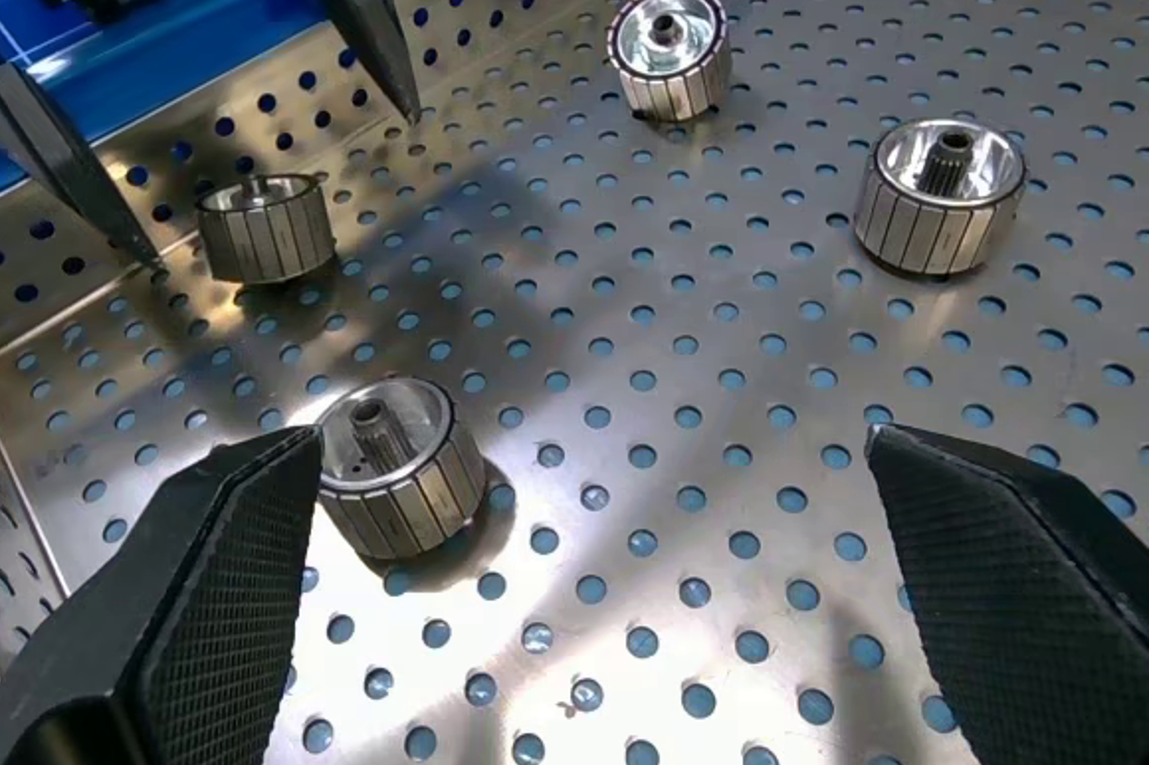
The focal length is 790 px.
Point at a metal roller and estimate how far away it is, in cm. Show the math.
Pixel: (403, 468)
Edges: (353, 393), (439, 543)
Apparent span = √((439 − 353)² + (543 − 393)²) = 173 px
Actual span ≈ 3.8 cm
Depth = focal length × actual span ÷ apparent span = 790 × 3.8 ÷ 173 = 17.4 cm
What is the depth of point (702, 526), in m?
0.18
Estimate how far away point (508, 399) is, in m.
0.20
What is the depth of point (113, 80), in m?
0.23
